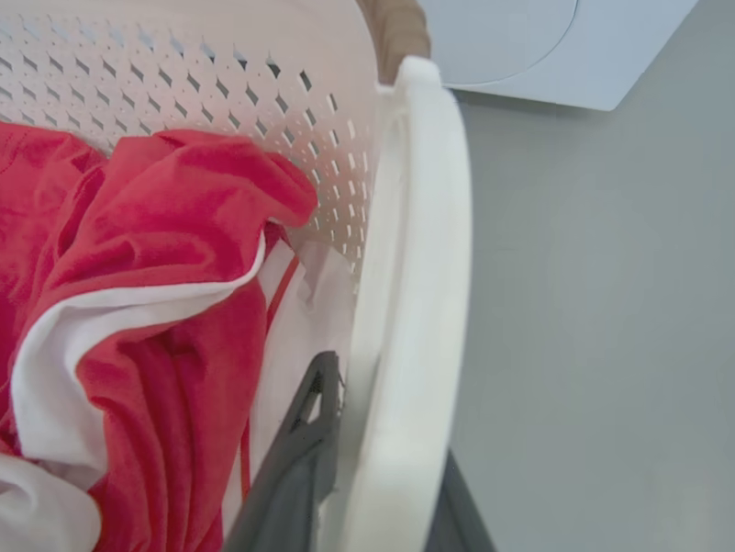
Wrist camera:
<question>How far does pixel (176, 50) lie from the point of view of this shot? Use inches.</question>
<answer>6.5 in from the camera.</answer>
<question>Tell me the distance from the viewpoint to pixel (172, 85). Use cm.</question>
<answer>Close to 17.7 cm.</answer>
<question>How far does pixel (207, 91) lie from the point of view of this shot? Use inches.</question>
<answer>I'd estimate 6.9 in.</answer>
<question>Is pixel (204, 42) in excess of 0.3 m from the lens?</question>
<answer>No.</answer>
